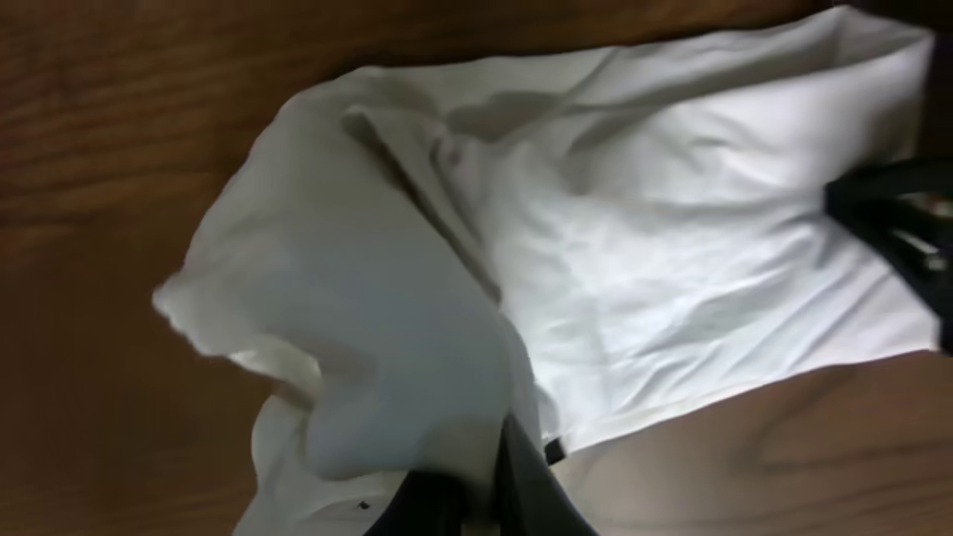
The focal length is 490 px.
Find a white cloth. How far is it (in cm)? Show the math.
Pixel: (614, 170)
Edge pixels: (519, 58), (601, 439)
Apparent size = √((601 - 519)² + (439 - 58)²) = 390 px
Physical size ≈ 19.7 cm
Depth = focal length × physical size / apparent size = 490 × 19.7 / 390 = 24.8 cm
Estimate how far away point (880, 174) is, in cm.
19.5
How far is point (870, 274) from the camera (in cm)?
23.3
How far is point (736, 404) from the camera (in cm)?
25.1
